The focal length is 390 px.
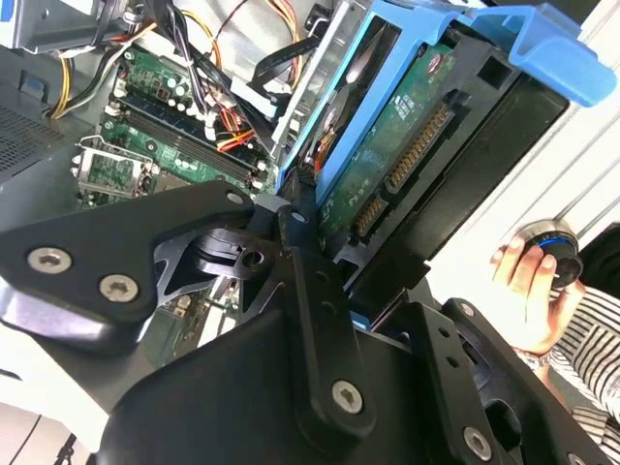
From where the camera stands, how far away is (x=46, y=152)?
0.319 meters

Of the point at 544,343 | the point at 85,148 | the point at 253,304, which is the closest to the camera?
the point at 253,304

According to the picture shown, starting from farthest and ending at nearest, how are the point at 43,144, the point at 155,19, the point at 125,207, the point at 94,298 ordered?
the point at 43,144
the point at 155,19
the point at 125,207
the point at 94,298

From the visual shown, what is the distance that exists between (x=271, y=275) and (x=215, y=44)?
291 mm

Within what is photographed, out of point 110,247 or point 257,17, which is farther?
point 257,17

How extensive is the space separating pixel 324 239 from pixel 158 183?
0.327 meters

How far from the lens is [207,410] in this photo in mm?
57

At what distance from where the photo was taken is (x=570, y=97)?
0.260ft

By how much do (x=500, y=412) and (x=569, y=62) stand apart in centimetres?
8.2

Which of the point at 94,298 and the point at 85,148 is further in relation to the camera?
the point at 85,148

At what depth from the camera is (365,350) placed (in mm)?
85

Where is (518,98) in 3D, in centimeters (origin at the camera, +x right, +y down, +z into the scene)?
(4.6, -2.9, 8.3)

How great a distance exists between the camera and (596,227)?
44.2cm

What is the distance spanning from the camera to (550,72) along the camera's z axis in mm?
76

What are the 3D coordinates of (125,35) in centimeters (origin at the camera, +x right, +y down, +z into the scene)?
(-15.1, -16.2, 31.5)

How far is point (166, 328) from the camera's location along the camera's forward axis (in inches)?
17.12

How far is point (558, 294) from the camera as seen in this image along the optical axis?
44.0 cm

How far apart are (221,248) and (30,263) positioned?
48 millimetres

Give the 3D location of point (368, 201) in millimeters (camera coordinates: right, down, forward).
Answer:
(17, -8, 110)

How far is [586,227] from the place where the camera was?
0.442m

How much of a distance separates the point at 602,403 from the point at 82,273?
827 millimetres

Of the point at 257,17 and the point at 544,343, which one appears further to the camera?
the point at 544,343

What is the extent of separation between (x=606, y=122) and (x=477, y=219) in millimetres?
153
